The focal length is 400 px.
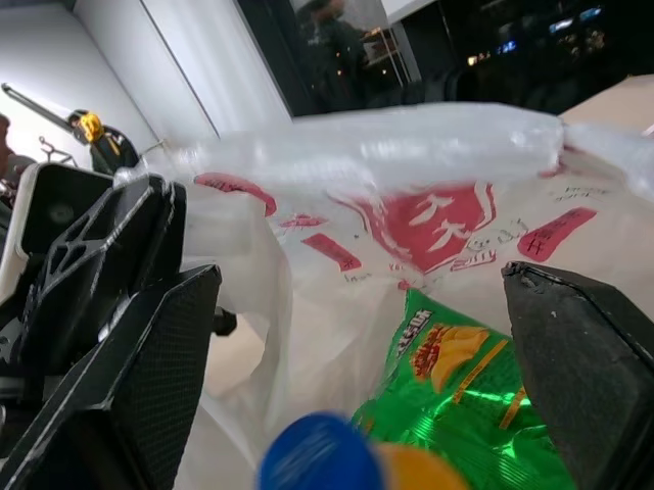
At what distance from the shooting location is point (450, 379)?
0.162 meters

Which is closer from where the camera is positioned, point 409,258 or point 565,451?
point 565,451

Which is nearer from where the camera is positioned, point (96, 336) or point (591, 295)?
point (591, 295)

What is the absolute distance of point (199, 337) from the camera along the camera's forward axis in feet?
0.282

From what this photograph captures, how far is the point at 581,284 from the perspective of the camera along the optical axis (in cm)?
7.3

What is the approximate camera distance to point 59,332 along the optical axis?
0.101 meters

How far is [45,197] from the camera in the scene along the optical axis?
0.493 feet

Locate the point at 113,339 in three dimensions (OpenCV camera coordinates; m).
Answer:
(-0.034, 0.016, 0.066)

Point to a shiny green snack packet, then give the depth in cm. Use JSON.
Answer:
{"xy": [460, 407], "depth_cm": 15.2}

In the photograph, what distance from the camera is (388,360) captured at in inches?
7.94

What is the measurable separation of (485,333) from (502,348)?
0.010 metres

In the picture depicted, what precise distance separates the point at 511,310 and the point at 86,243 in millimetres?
106

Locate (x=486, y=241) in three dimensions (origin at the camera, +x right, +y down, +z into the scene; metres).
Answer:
(0.081, -0.002, 0.196)

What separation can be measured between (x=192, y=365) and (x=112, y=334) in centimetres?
1.9

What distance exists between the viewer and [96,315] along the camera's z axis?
0.096m

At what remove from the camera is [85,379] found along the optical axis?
0.194 ft
